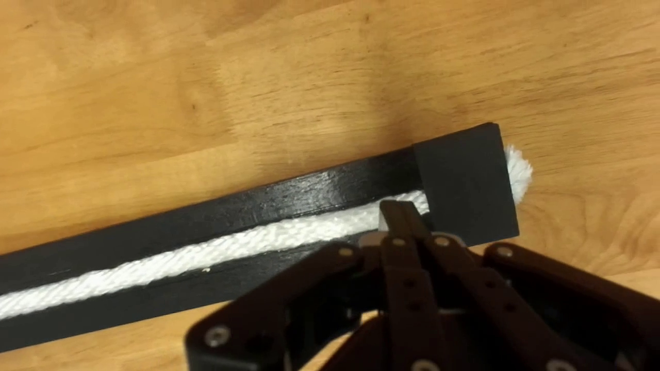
camera distance: the spot at pixel 580,137 less than the flat black cover at 466,186?
nope
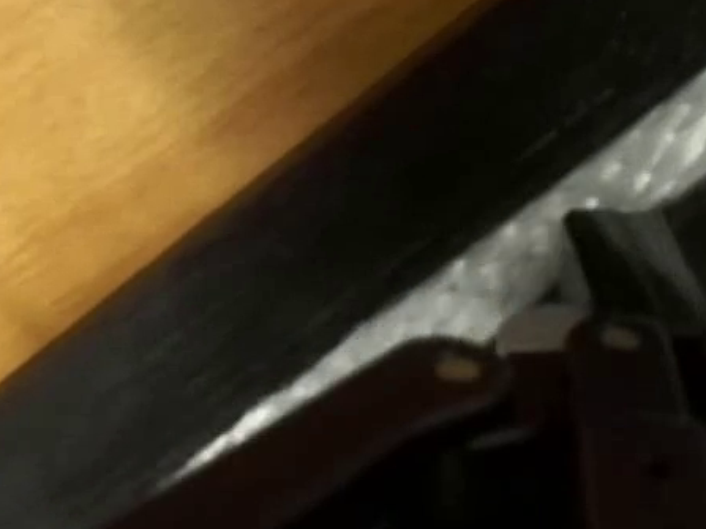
camera distance: the spot at pixel 517,147 less than the spot at pixel 556,397?
nope
